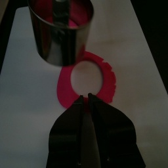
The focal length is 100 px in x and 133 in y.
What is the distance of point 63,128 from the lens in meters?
0.075

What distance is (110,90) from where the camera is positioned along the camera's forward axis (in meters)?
0.147

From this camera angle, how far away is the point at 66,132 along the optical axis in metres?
0.072

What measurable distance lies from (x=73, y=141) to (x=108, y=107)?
4.6 centimetres

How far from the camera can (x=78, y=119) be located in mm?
87

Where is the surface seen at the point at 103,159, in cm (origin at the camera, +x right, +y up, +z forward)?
(1.8, -5.3, 9.8)

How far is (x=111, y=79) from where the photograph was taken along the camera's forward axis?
0.502 feet

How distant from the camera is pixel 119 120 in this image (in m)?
0.079

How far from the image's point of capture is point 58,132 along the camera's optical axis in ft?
0.237

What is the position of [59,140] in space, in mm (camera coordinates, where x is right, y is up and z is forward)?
(-17, -28, 70)

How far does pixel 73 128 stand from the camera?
0.075 meters

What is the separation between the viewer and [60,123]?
0.081 metres

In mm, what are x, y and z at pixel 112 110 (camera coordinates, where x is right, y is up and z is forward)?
(26, -17, 94)
